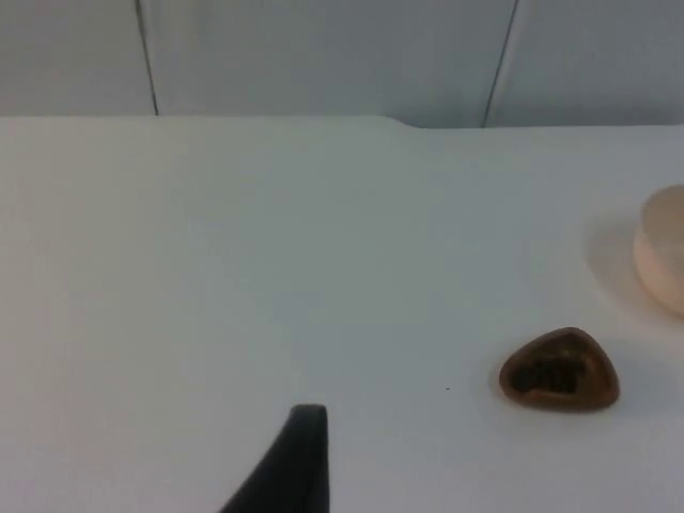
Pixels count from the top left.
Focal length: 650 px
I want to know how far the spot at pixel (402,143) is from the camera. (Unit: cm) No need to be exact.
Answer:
76 centimeters
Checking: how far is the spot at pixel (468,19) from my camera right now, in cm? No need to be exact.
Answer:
70 centimeters
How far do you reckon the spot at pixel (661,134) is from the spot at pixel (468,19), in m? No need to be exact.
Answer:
0.29 meters
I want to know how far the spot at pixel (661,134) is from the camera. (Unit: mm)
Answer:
811 millimeters
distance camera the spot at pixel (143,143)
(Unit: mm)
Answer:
728 millimeters
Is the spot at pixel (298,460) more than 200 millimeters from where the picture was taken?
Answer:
no
